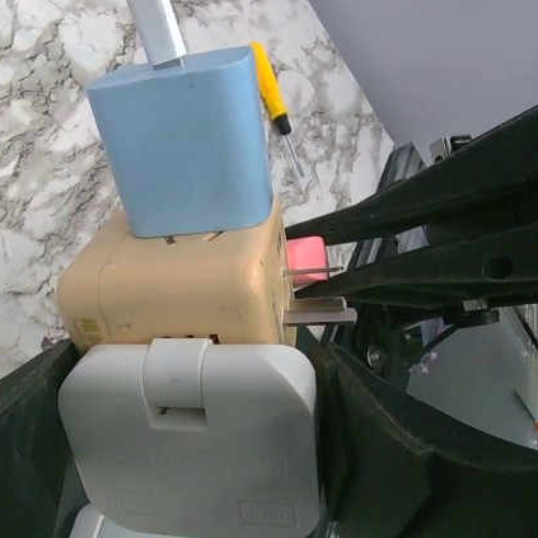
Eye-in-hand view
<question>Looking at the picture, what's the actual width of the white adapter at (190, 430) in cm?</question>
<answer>6.2 cm</answer>
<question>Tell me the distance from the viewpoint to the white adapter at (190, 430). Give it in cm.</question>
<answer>12.0 cm</answer>
